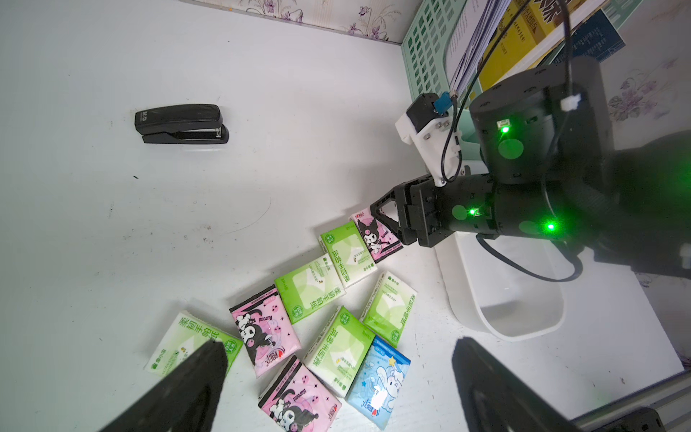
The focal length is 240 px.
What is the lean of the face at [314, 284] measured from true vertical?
about 90 deg
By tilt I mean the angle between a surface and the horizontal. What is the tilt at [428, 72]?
about 90 deg
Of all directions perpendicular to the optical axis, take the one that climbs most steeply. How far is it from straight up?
about 63 deg
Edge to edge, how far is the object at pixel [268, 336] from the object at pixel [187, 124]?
about 20.7 centimeters
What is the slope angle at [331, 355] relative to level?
about 2 deg
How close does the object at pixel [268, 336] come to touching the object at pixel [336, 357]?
about 1.1 centimeters
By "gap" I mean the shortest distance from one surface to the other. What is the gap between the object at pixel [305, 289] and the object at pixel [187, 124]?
about 20.1 centimeters
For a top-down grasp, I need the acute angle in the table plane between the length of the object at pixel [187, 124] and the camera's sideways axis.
about 13 deg
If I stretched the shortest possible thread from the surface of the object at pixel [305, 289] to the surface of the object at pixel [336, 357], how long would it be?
about 1.2 centimeters
